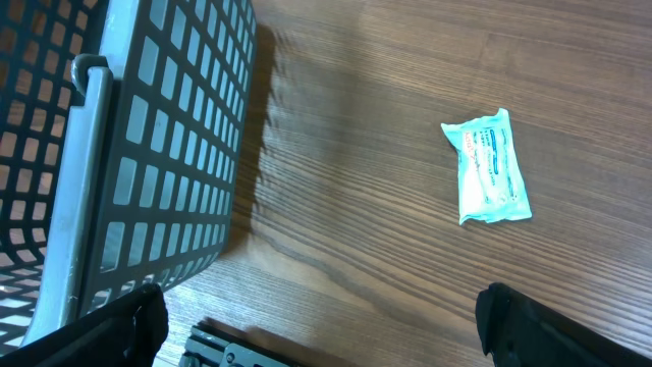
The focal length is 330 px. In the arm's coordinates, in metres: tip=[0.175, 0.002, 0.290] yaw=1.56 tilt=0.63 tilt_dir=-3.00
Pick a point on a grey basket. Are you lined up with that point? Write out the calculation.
Grey basket: at (132, 223)
Where the gripper would land if it went straight down: (353, 254)
Offset right in the picture ≈ -0.124 m
Offset up in the picture ≈ 0.026 m
Picture right, in the arm's axes = (cos(yaw), sin(yaw)) = (cos(1.56), sin(1.56)) = (0.011, 1.000)
Picture up, in the arm's axes = (-sin(yaw), cos(yaw)) = (-1.000, 0.011)
Move = offset right × picture right + offset up × picture up = -0.124 × (0.011, 1.000) + 0.026 × (-1.000, 0.011) = (-0.027, -0.124) m
Target = tip + move = (0.175, 0.002) + (-0.027, -0.124) = (0.148, -0.122) m
Length of the move = √((-0.027)² + (-0.124)²) = 0.127 m
Lined up (within 0.02 m)? 0.127 ≥ 0.02, so no
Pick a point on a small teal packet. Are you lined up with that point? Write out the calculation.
Small teal packet: at (490, 178)
Where the gripper would land if it went straight down: (353, 254)
Offset right in the picture ≈ 0.150 m
Offset up in the picture ≈ 0.084 m
Picture right, in the arm's axes = (cos(yaw), sin(yaw)) = (cos(1.56), sin(1.56)) = (0.011, 1.000)
Picture up, in the arm's axes = (-sin(yaw), cos(yaw)) = (-1.000, 0.011)
Move = offset right × picture right + offset up × picture up = 0.150 × (0.011, 1.000) + 0.084 × (-1.000, 0.011) = (-0.082, 0.151) m
Target = tip + move = (0.175, 0.002) + (-0.082, 0.151) = (0.093, 0.153) m
Length of the move = √((-0.082)² + 0.151²) = 0.172 m
Lined up (within 0.02 m)? 0.172 ≥ 0.02, so no
